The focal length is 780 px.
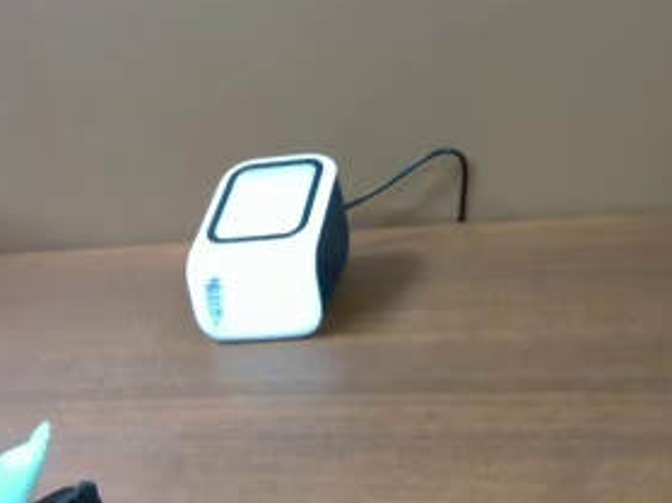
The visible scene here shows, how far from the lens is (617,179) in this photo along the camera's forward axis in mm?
588

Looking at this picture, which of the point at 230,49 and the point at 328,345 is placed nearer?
the point at 328,345

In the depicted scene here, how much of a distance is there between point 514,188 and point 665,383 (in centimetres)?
25.9

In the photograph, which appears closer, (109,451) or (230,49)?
(109,451)

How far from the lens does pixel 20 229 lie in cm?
80.1

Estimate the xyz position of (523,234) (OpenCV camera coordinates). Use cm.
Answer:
(14.7, -1.3, 59.6)

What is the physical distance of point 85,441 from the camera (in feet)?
1.568

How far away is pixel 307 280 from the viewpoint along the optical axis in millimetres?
509

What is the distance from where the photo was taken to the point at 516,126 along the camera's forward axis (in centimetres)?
59.4

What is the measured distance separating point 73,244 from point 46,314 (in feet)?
0.477

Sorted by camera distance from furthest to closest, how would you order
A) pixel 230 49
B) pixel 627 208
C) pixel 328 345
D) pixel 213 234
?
pixel 230 49, pixel 627 208, pixel 213 234, pixel 328 345

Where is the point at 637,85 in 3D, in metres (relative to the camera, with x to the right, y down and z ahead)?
(0.223, -0.124, 0.549)

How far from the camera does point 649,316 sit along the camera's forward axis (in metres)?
0.452

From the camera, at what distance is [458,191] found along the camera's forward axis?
63.5 cm

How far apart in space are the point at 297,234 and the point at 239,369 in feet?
0.303

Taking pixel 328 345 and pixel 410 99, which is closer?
pixel 328 345

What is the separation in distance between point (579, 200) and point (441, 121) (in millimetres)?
127

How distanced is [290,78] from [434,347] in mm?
269

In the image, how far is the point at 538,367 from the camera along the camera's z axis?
0.434 m

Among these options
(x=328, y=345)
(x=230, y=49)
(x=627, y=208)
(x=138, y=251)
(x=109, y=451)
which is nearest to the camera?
(x=109, y=451)

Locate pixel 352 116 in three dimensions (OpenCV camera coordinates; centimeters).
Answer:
(1.6, -10.8, 63.4)

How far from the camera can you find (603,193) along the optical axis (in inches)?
23.51

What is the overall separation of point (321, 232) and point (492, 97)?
0.589 feet
